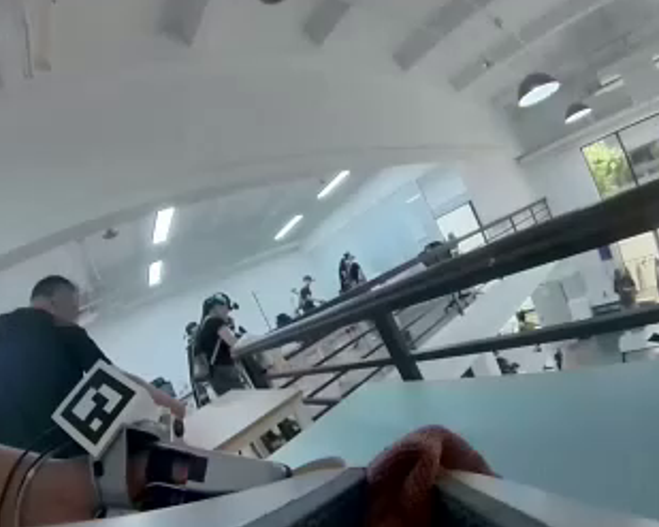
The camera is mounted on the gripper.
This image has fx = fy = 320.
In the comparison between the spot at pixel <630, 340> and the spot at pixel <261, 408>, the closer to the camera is the spot at pixel <261, 408>.
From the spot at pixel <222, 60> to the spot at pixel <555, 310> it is 7.85 m.
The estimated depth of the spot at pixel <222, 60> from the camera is 2.93 m.
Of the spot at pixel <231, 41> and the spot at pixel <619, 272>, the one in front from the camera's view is the spot at pixel <231, 41>.
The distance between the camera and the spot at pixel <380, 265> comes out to 6.34 m.
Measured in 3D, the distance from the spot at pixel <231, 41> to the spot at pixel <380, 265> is 4.51 m.
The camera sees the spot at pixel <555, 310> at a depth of 6.43 m.
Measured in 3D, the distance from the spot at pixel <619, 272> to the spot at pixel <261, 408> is 8.01 m.
